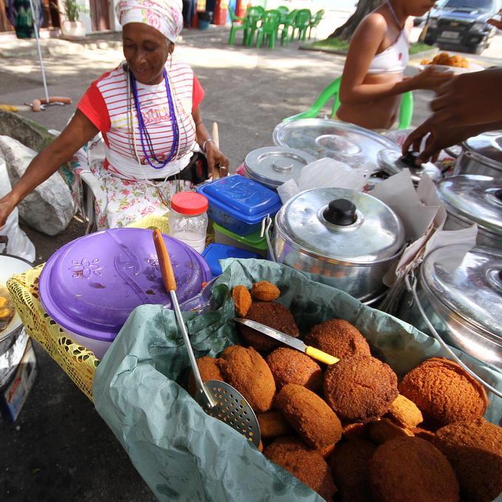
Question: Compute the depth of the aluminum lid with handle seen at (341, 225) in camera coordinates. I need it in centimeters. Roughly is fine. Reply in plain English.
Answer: Seen from the camera, the aluminum lid with handle seen at (341, 225) lies at a depth of 85 cm.

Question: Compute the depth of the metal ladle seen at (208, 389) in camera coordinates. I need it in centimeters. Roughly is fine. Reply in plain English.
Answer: Seen from the camera, the metal ladle seen at (208, 389) lies at a depth of 71 cm.

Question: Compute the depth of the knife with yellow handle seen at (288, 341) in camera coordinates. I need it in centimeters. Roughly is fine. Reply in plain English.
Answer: Seen from the camera, the knife with yellow handle seen at (288, 341) lies at a depth of 76 cm.

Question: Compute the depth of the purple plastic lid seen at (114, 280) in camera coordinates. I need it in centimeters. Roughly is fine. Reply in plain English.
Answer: Seen from the camera, the purple plastic lid seen at (114, 280) lies at a depth of 89 cm.

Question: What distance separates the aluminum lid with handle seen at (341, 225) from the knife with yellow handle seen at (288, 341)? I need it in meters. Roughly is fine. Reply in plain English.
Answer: In the real scene, the aluminum lid with handle seen at (341, 225) and the knife with yellow handle seen at (288, 341) are separated by 0.25 m, point to point.

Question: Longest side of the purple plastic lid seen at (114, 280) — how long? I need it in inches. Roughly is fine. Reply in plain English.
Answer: At full length, the purple plastic lid seen at (114, 280) measures close to 13 in.

